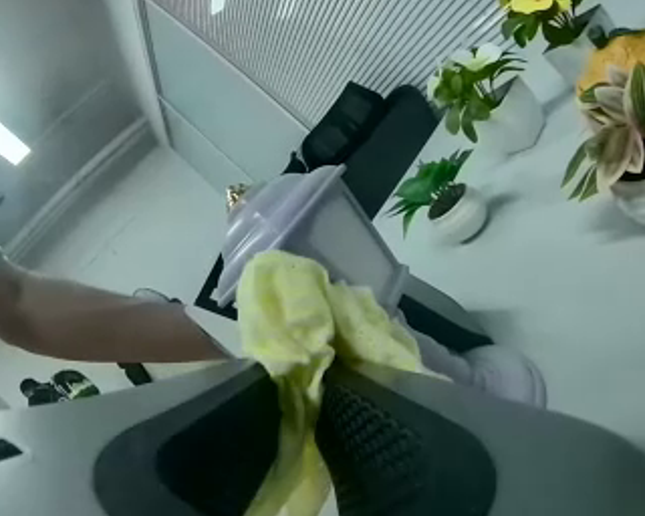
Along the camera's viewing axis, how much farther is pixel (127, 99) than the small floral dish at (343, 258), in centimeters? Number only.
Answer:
Not in view
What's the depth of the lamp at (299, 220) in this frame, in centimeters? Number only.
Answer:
11
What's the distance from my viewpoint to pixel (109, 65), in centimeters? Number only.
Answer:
200
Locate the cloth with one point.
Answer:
(305, 317)
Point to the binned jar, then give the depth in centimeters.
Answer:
No binned jar visible
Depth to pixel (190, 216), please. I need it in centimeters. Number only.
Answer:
322
